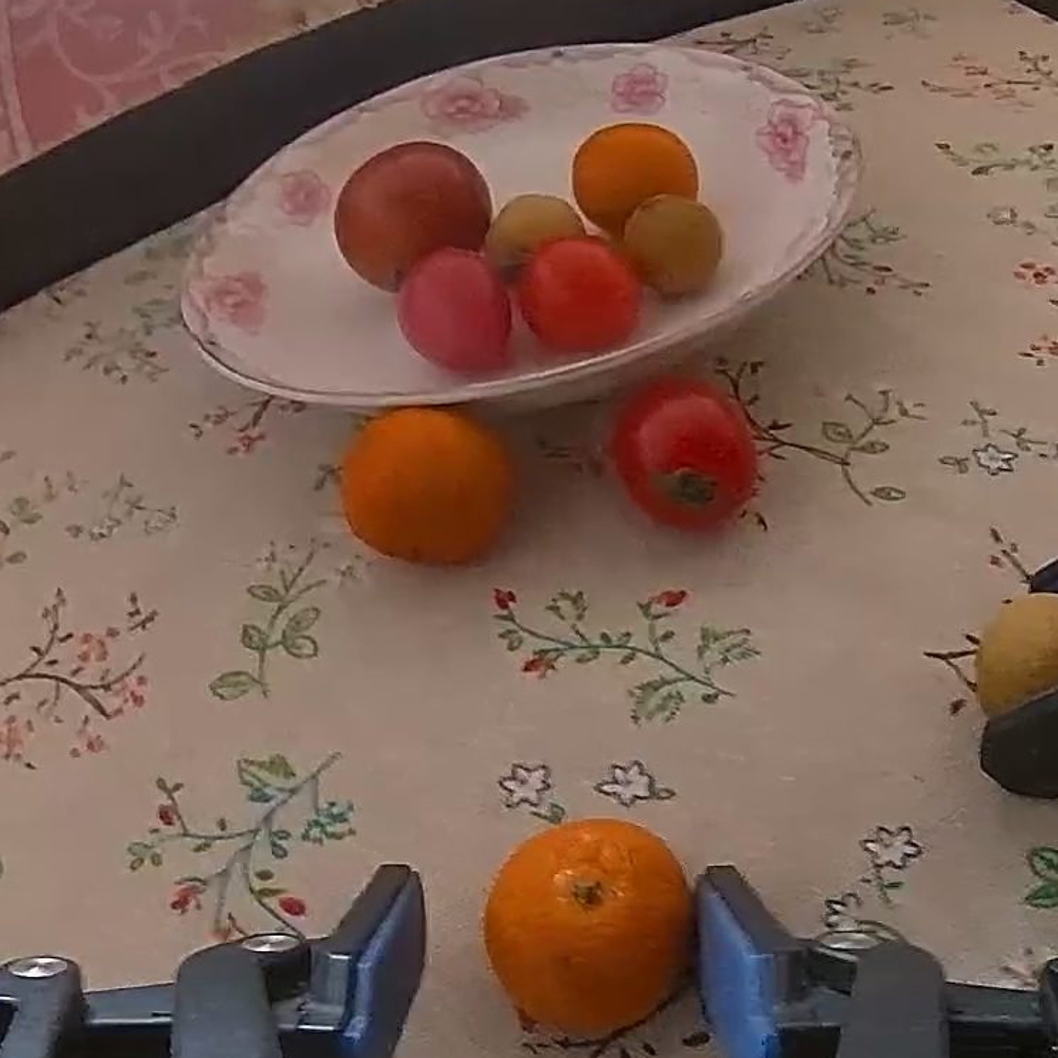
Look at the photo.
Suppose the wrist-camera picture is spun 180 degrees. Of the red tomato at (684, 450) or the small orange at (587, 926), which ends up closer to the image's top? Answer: the small orange
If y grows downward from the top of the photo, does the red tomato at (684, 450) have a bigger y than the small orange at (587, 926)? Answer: no
